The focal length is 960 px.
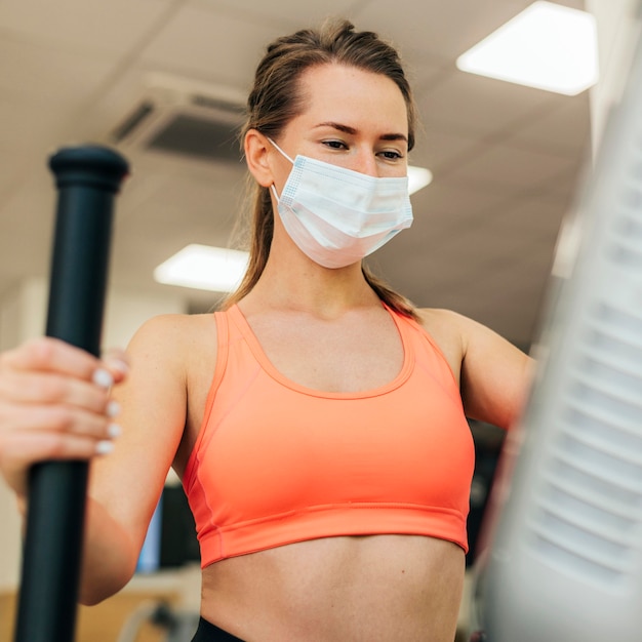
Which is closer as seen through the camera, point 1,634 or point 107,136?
point 107,136

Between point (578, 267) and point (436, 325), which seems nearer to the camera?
point (578, 267)

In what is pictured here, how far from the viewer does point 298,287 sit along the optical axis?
1295 mm

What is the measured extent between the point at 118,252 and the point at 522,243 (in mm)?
2493

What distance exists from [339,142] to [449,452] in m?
0.43

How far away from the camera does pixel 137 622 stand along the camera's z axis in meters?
4.73

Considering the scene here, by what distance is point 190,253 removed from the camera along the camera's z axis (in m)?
6.06

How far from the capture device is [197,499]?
3.57ft

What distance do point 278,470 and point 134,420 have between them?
0.54 feet

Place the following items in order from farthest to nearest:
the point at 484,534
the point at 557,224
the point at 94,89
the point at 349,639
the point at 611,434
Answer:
the point at 557,224, the point at 94,89, the point at 349,639, the point at 484,534, the point at 611,434

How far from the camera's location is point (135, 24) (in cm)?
336

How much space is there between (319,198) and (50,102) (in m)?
2.92

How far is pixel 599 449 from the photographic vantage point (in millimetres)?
286

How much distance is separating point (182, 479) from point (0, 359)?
664mm

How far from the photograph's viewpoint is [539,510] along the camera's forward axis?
0.29 meters

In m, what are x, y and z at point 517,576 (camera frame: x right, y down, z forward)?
(0.06, 0.08, 0.29)

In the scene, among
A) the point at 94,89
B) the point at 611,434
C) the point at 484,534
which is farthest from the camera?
the point at 94,89

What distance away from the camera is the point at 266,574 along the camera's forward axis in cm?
102

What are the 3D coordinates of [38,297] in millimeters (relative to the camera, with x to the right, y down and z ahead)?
(-2013, -164, 6812)

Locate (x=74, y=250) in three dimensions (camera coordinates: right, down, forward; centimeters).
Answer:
(-11, -3, 41)

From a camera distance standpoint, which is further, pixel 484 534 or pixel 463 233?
pixel 463 233

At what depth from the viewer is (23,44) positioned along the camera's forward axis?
3.44 metres

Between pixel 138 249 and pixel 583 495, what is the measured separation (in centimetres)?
581
